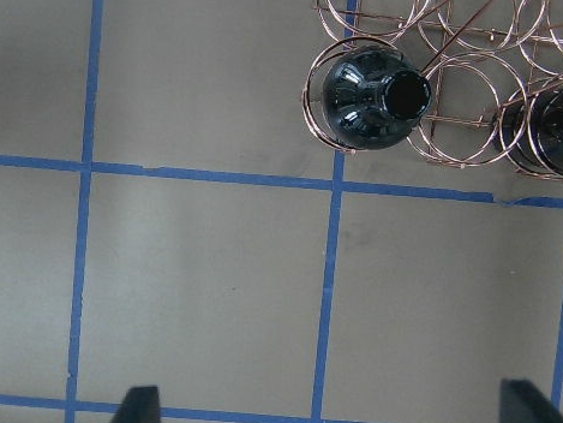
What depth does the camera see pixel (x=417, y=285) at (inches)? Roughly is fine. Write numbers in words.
Twenty-two inches
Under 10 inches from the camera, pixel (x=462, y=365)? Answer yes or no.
No
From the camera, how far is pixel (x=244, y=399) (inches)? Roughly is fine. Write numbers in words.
Twenty-two inches
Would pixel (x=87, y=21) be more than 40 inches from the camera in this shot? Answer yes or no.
No
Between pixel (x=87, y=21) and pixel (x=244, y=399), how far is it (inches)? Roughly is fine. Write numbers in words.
Sixteen inches
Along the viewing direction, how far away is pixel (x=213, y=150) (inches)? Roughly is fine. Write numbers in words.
Twenty-one inches
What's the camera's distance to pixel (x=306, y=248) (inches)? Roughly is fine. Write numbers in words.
Twenty-two inches
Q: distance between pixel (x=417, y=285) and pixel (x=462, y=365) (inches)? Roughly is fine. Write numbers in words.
Four inches
